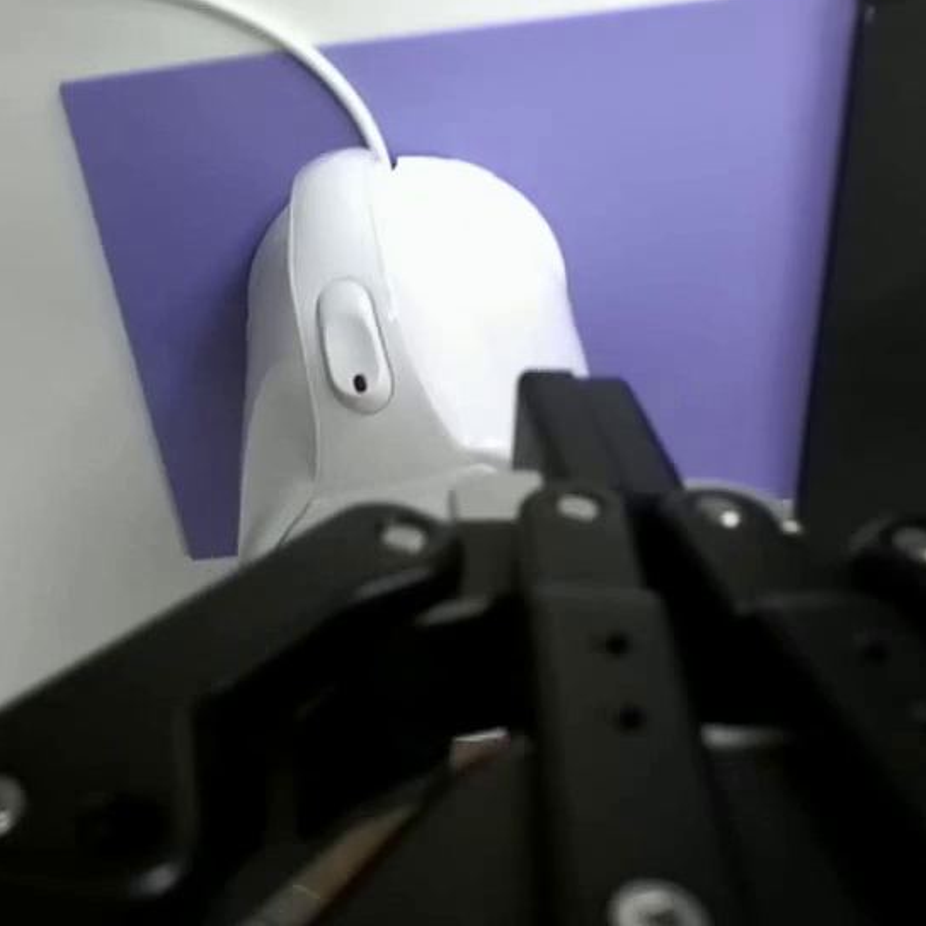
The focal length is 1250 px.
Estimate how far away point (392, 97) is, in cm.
48.8
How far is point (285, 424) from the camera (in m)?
0.40
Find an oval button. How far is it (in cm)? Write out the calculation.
Location: (354, 346)
Edges: (335, 283), (368, 413)
Apparent size = √((368 - 335)² + (413 - 283)²) = 134 px
Actual size ≈ 3.8 cm
Depth = focal length × actual size / apparent size = 1250 × 3.8 / 134 = 35.4 cm
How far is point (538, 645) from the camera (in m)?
0.10
